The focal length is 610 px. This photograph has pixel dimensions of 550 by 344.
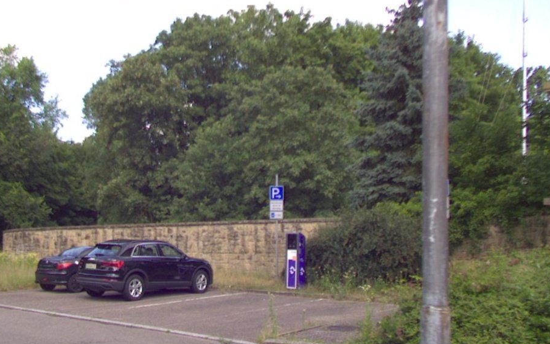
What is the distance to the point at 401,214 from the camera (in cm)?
1938

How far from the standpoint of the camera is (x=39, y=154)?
201 ft

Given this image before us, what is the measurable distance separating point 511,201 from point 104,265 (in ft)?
36.6

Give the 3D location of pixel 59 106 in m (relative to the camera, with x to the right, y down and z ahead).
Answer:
(-23.90, -7.18, 65.25)

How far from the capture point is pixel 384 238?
16.7 meters

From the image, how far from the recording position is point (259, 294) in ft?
58.5

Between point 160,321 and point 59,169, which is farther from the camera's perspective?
point 59,169

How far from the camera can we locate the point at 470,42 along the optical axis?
2.04m

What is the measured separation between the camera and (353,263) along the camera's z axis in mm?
17140

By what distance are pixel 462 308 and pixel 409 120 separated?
45.9 feet

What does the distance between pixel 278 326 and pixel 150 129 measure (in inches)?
1553

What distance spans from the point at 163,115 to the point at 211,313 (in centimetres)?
3340

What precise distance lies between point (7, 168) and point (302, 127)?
3803 centimetres

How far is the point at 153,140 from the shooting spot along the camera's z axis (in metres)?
46.1

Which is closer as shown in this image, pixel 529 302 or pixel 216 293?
pixel 529 302

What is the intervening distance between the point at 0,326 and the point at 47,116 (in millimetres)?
58184

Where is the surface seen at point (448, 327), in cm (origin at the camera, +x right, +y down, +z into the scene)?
(220, 196, 810)

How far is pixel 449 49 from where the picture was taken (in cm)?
204

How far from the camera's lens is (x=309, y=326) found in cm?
1190

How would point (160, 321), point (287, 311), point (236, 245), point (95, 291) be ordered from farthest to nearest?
point (236, 245), point (95, 291), point (287, 311), point (160, 321)

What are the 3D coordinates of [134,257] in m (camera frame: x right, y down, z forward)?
(-3.74, 2.21, 15.72)

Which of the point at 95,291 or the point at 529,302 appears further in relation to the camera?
the point at 95,291

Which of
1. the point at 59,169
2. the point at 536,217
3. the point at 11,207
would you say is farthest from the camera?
the point at 59,169
